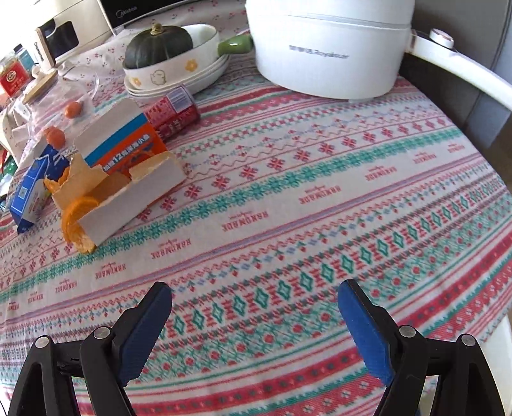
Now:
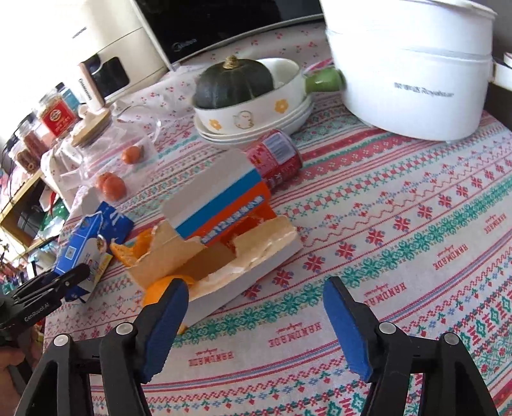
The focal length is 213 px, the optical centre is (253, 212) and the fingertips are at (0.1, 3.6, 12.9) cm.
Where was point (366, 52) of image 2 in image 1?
[271, 19]
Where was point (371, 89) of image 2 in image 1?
[276, 52]
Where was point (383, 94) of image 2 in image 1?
[286, 56]
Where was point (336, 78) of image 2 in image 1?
[246, 42]
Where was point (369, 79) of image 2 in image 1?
[274, 43]
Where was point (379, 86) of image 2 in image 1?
[282, 49]
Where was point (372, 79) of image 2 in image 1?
[275, 43]
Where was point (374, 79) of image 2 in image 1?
[277, 43]
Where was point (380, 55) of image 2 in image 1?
[283, 22]
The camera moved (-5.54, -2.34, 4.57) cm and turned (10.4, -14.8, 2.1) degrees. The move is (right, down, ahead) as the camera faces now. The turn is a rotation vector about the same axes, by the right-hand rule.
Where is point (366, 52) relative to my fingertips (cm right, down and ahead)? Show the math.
In image 1: (271, 19)
Lens distortion: too large to triangulate
Depth by eye ≈ 14.2 cm
Right of the camera ≈ 11.2 cm
Down from the camera ≈ -15.8 cm
Offset = (right, down, depth) - fingertips = (11.2, -15.8, 14.2) - (0.1, 3.6, 12.9) = (11.1, -19.4, 1.3) cm
Between the fingers? no
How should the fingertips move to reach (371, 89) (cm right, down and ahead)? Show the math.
In image 1: (276, 52)
Lens distortion: too large to triangulate
Depth by eye ≈ 17.7 cm
Right of the camera ≈ 12.9 cm
Down from the camera ≈ -13.5 cm
Offset = (right, down, depth) - fingertips = (12.9, -13.5, 17.7) - (0.1, 3.6, 12.9) = (12.8, -17.1, 4.8) cm
Between the fingers? no
